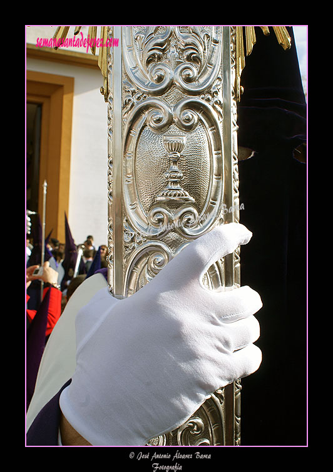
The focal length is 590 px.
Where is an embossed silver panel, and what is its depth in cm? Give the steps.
Location: (173, 170)
Endpoints: (164, 26), (192, 442)
Apparent size = √((192 - 164)² + (442 - 26)²) = 417 px
Actual size ≈ 31.6 cm
Distance from the camera = focal length × actual size / apparent size = 590 × 31.6 / 417 = 44.7 cm
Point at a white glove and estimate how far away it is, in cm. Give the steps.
Location: (161, 349)
Endpoints: (79, 431), (250, 232)
Apparent size = √((250 - 79)² + (431 - 232)²) = 262 px
Actual size ≈ 19.1 cm
Distance from the camera = focal length × actual size / apparent size = 590 × 19.1 / 262 = 43.0 cm
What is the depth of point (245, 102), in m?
0.561
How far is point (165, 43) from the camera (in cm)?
44.7
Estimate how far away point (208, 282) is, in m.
0.444
